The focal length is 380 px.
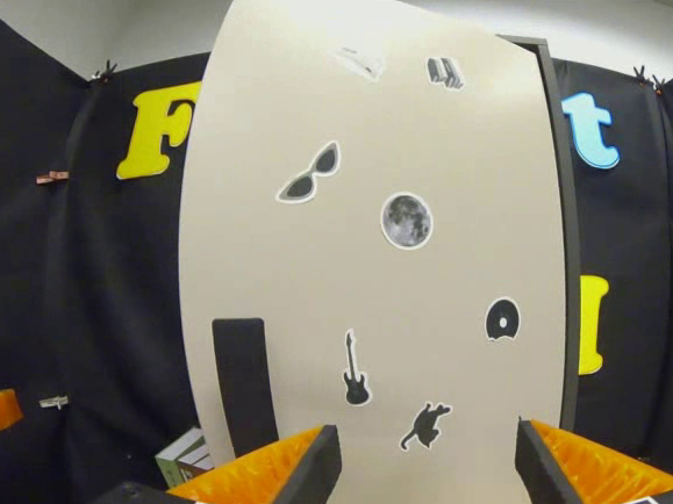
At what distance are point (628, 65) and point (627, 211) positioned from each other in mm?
685

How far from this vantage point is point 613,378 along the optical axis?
2.616ft

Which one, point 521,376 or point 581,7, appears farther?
point 581,7

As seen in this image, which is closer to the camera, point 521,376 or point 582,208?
point 521,376

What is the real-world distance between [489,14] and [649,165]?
80.7 cm

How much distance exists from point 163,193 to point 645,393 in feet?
5.192

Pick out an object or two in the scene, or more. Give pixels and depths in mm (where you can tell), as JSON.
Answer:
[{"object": "dark handle", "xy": [246, 386]}, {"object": "green-covered book", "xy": [183, 455], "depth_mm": 536}]

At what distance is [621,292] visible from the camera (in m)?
0.814

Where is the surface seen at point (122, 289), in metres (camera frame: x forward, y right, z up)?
(0.910, -0.604, -0.110)

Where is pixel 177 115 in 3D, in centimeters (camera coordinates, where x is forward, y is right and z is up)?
(97.0, -49.4, 44.7)

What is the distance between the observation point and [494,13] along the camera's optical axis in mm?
972

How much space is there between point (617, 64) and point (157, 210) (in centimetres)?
159.3

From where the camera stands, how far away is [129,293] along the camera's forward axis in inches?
35.97

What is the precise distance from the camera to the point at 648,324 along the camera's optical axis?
0.793 meters

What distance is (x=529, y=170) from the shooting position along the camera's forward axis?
1.131ft

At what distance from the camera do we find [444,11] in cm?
99.8

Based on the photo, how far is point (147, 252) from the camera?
930 millimetres

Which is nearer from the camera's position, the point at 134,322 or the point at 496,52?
the point at 496,52
